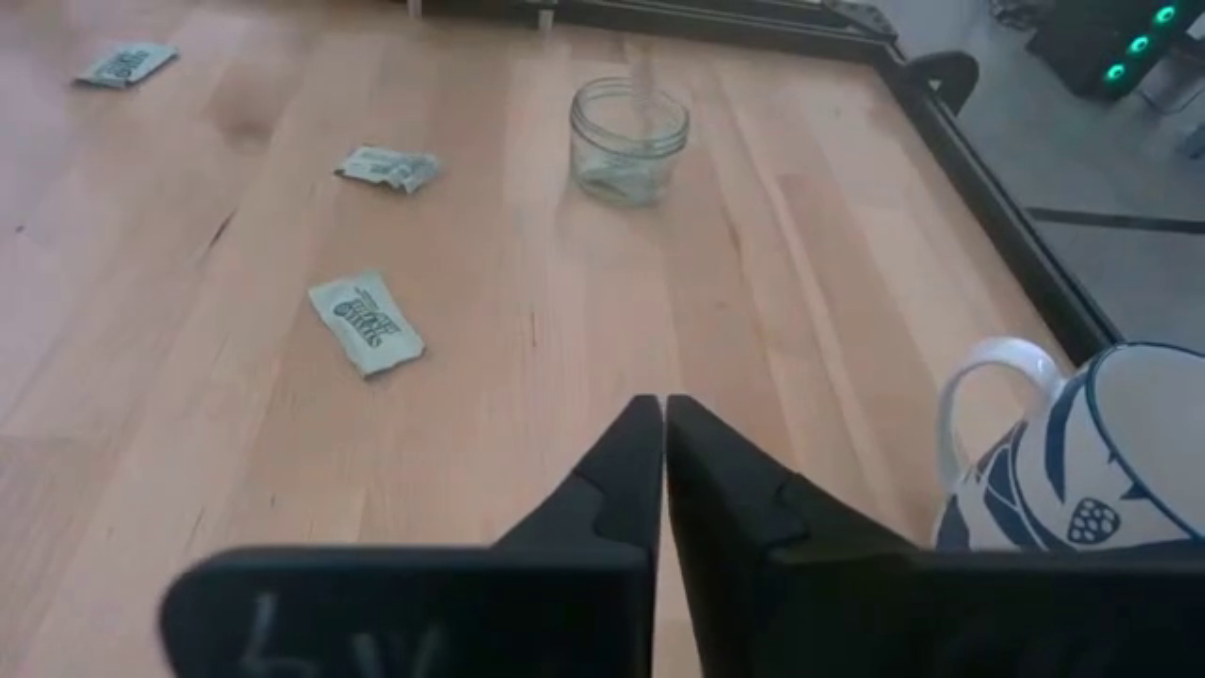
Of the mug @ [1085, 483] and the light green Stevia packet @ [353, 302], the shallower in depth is the mug.
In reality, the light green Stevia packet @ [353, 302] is 3.1 centimetres wide.
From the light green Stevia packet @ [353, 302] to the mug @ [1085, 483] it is 30.1 centimetres.
